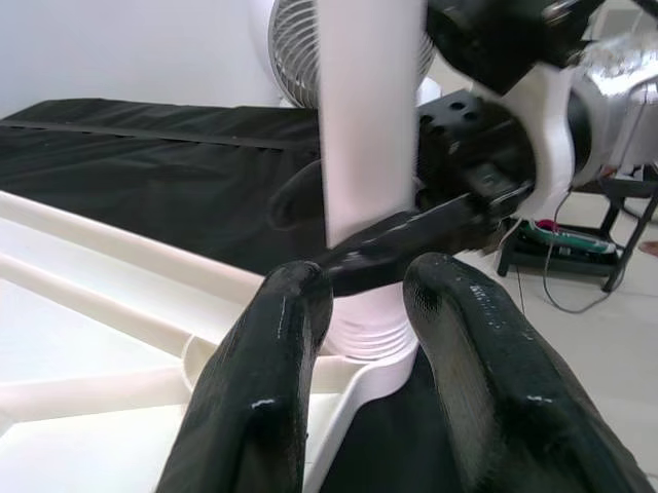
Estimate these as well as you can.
- depth at the spot at pixel (x=498, y=107) (inches): 6.9
- depth at the spot at pixel (x=294, y=266) (inches): 3.7
- depth at the spot at pixel (x=331, y=300) (inches): 3.7
